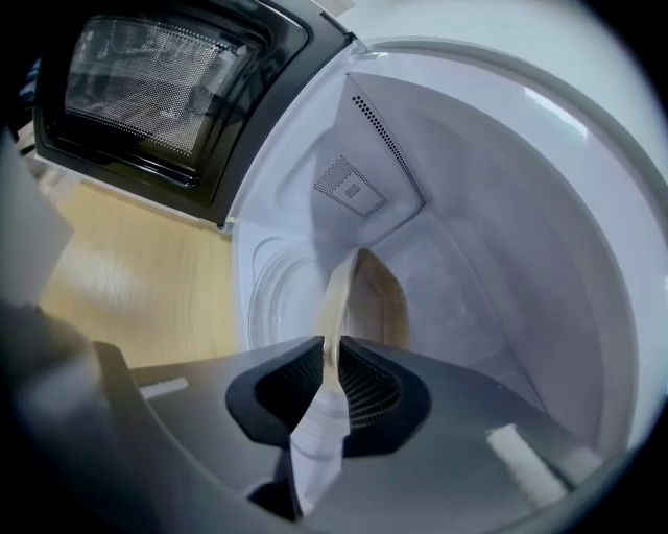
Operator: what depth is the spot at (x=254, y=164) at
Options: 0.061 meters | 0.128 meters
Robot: 0.128 meters
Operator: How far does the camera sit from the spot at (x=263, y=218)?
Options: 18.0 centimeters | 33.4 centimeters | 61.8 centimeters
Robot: 18.0 centimeters
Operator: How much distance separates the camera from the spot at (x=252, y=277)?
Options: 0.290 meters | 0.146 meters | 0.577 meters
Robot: 0.146 meters
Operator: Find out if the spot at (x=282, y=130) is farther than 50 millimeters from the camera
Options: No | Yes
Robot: Yes
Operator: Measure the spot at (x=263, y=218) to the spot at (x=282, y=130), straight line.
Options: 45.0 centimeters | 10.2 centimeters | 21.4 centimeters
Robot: 10.2 centimeters
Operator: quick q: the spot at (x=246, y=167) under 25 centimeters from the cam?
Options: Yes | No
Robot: Yes
